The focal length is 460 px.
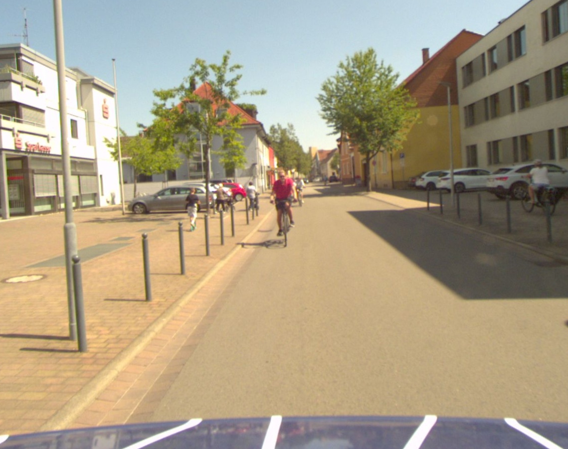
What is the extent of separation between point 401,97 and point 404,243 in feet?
100

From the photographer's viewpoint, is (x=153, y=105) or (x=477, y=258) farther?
(x=153, y=105)

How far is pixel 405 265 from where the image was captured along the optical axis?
878 centimetres

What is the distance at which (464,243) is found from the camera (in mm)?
11153

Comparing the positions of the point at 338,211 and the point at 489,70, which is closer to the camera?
the point at 338,211

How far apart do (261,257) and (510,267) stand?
5024mm

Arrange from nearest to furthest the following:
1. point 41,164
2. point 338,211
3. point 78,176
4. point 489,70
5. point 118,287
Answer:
point 118,287 < point 338,211 < point 41,164 < point 78,176 < point 489,70

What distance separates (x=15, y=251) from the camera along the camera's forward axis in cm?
1282

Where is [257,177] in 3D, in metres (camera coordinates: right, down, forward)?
(-2.61, -4.64, 44.35)

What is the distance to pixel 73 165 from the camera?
29139 mm

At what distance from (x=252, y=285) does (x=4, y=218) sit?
19561mm

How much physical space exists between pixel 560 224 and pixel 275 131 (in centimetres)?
4027

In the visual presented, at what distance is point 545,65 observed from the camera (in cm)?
2508

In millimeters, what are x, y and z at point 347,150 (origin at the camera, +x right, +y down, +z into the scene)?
(9756, -11448, 69742)

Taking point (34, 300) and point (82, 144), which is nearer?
point (34, 300)

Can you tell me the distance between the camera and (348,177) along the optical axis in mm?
70591

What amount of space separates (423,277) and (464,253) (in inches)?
104

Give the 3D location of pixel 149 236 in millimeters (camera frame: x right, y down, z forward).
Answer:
(-4397, 354, 14901)

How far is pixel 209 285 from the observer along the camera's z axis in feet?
25.4

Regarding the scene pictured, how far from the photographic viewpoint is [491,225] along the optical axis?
1366 cm

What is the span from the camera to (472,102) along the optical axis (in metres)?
35.9

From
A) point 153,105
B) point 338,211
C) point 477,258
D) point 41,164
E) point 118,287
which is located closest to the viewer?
point 118,287

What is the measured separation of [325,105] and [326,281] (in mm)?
34973
